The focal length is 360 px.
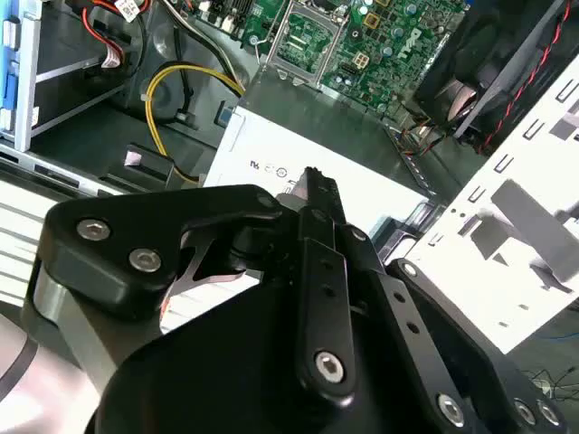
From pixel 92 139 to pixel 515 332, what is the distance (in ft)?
1.94

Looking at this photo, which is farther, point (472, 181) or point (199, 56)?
point (199, 56)

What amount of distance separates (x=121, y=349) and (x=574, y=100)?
0.732 ft

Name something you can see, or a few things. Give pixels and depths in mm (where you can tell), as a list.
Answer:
- grey power-supply box (298, 149): 214 mm
- yellow cable (184, 67)

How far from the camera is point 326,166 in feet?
0.72

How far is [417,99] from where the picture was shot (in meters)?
0.27

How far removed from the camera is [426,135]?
308 mm

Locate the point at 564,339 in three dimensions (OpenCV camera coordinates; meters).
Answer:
(1.382, 0.623, 1.770)

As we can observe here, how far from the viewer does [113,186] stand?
0.23 meters

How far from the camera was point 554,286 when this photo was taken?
0.42m

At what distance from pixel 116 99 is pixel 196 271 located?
0.30 metres

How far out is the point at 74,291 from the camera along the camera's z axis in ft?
0.24

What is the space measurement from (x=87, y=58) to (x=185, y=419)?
0.28 meters

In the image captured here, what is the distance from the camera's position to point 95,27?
0.32m

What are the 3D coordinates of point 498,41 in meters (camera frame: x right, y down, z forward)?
(0.123, -0.102, 0.206)

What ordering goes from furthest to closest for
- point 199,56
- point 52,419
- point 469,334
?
point 52,419 → point 199,56 → point 469,334

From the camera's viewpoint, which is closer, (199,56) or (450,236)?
(450,236)

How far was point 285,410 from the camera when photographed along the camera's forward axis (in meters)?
0.06
